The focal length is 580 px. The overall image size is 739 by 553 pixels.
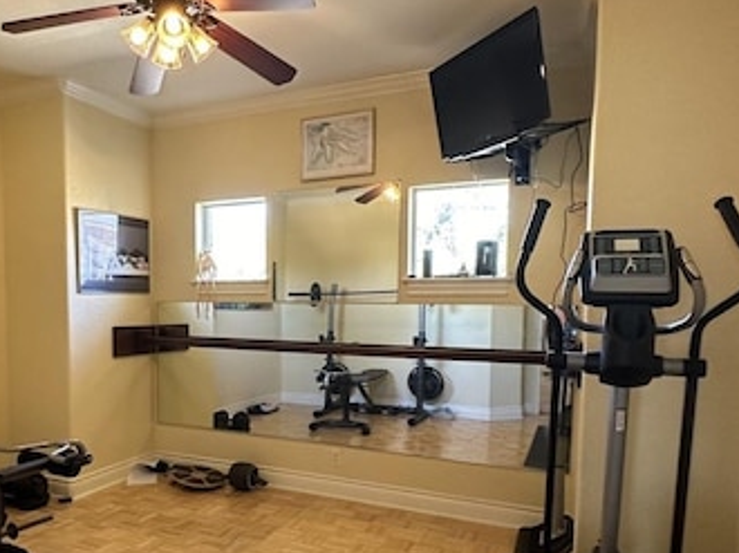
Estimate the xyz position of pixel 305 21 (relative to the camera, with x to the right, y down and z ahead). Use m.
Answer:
(-0.36, -1.25, 3.07)

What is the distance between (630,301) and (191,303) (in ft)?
10.5

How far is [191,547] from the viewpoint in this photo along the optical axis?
2.83 m

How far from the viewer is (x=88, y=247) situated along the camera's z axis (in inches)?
147

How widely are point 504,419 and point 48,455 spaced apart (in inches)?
121

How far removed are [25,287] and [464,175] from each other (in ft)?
9.74

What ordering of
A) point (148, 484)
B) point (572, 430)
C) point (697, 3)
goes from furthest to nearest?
1. point (148, 484)
2. point (572, 430)
3. point (697, 3)

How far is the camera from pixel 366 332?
4585 mm

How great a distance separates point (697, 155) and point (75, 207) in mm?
3392

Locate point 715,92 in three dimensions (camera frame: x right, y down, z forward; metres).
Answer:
(1.27, -0.66, 2.51)

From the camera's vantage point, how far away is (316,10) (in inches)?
117

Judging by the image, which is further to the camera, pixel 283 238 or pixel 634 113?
pixel 283 238

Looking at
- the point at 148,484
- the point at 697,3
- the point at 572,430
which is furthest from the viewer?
the point at 148,484

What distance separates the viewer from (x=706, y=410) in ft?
7.98

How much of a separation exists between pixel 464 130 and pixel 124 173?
2451 millimetres

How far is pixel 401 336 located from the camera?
14.5 feet

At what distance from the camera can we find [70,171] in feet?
12.0

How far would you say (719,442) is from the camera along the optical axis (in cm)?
241

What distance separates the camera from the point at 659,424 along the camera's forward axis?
249 centimetres

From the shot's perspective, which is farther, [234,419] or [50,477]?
[234,419]

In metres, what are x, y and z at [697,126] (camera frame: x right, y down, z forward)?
(1.22, -0.54, 2.52)

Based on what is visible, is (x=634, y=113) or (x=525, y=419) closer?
(x=634, y=113)

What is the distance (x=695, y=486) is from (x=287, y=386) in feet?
9.80
